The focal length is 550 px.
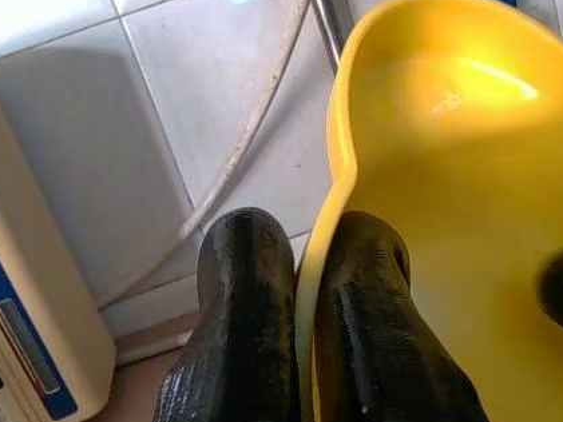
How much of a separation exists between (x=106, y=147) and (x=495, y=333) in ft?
1.339

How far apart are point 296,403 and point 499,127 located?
0.101 m

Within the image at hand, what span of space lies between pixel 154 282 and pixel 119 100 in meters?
0.170

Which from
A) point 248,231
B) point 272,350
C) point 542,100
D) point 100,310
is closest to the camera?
point 272,350

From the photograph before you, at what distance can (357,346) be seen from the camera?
0.065 meters

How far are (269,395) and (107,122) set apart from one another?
45.4 centimetres

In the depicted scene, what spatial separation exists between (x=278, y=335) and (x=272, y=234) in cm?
2.7

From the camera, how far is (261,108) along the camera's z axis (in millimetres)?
465

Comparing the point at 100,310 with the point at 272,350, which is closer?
the point at 272,350

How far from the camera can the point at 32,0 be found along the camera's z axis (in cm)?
45.1

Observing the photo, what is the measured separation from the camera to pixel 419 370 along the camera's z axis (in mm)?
62

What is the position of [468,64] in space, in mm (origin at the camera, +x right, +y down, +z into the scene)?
(45, -35, 132)

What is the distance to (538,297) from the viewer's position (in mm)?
142

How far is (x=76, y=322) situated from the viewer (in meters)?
0.374

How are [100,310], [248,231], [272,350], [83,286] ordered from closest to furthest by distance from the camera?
[272,350], [248,231], [83,286], [100,310]

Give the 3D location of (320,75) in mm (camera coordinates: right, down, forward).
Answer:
(35, -124, 500)

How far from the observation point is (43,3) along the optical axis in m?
0.452

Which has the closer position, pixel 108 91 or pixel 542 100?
pixel 542 100

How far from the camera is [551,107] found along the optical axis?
0.131 meters

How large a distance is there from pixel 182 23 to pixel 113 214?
18.2 centimetres

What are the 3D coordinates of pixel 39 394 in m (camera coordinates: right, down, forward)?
(-0.157, 0.119, 0.335)

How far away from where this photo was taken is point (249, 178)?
0.505m

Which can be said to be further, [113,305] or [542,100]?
[113,305]
